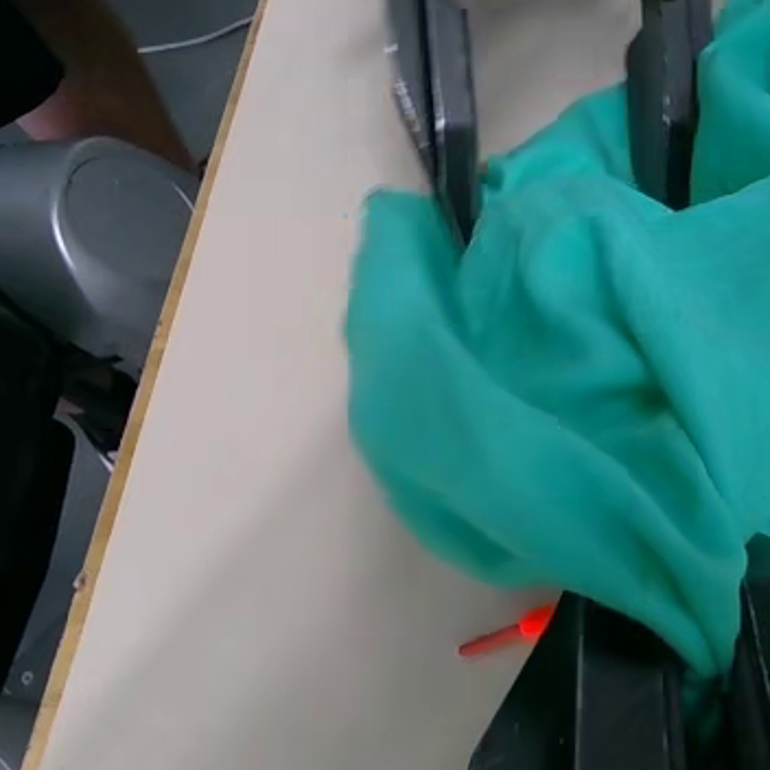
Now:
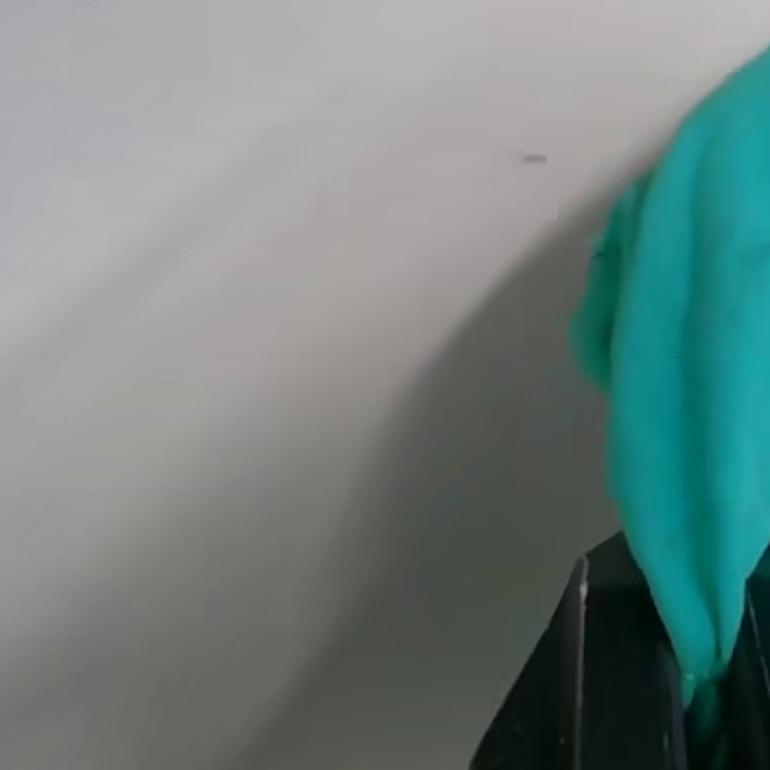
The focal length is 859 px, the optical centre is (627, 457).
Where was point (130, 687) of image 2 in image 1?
out of view
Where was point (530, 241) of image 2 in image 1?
hidden
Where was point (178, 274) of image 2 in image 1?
[337, 608]
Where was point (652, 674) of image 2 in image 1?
on the gripper
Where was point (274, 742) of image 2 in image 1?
out of view
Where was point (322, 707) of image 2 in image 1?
out of view
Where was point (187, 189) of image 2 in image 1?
[342, 518]
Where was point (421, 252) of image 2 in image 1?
hidden
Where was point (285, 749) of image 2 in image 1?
out of view
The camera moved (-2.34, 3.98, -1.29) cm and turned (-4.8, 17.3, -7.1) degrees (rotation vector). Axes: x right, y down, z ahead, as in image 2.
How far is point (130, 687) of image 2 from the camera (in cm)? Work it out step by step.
Match in image 1: out of view, so can't triangulate
Estimated depth ~ 12.9 cm
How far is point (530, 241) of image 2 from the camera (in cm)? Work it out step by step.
Match in image 1: hidden, so can't triangulate
Estimated depth ~ 17.8 cm
